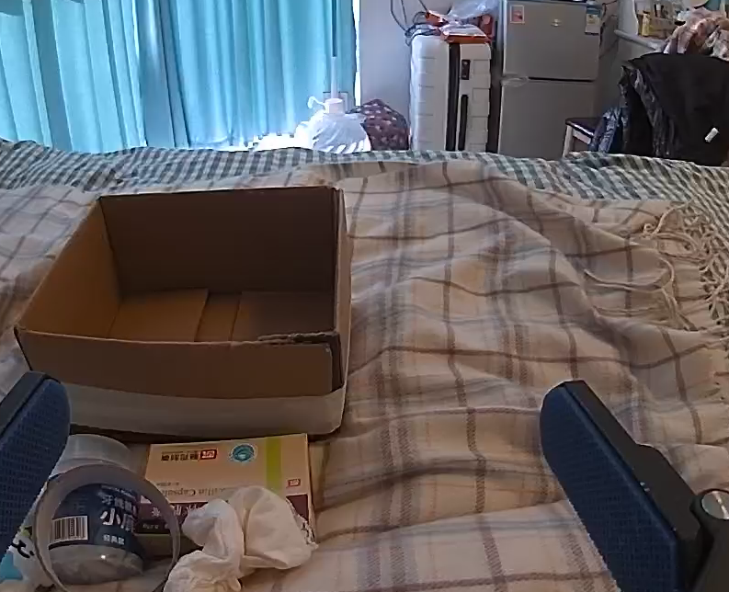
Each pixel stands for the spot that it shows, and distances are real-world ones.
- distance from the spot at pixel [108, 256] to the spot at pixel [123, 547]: 29.2 cm
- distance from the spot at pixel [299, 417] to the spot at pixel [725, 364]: 35.8 cm
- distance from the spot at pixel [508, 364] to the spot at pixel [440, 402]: 6.9 cm
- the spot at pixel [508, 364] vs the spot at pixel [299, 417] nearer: the spot at pixel [299, 417]
